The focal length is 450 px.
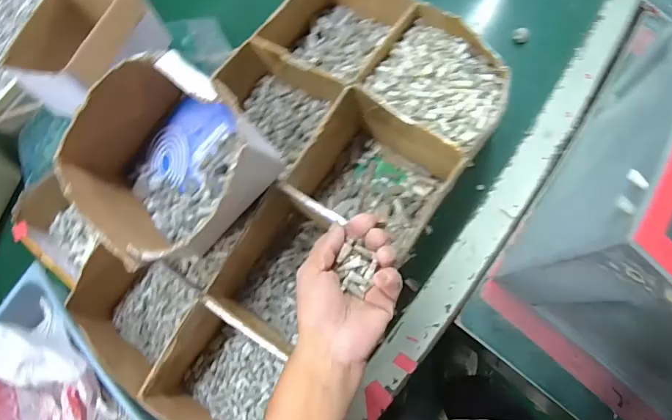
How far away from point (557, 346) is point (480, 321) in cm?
9.8

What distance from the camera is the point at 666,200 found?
19.4 centimetres

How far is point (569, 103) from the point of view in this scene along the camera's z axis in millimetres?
518

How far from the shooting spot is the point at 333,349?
0.304 m

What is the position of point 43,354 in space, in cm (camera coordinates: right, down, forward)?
(-31.6, 14.4, 39.4)

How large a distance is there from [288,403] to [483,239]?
0.302 m

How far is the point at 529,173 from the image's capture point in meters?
0.509

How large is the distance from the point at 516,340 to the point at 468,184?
0.636 ft

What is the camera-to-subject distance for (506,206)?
1.647 ft

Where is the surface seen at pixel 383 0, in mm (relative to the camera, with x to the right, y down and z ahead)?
(57, -253, 501)

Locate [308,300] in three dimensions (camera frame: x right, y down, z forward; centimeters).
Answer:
(-1.9, 6.4, 32.0)

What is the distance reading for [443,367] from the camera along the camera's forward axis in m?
1.069

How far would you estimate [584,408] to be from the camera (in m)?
0.452

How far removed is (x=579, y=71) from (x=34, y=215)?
773mm

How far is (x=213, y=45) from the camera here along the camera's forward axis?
0.513 m

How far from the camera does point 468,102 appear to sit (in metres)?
0.439
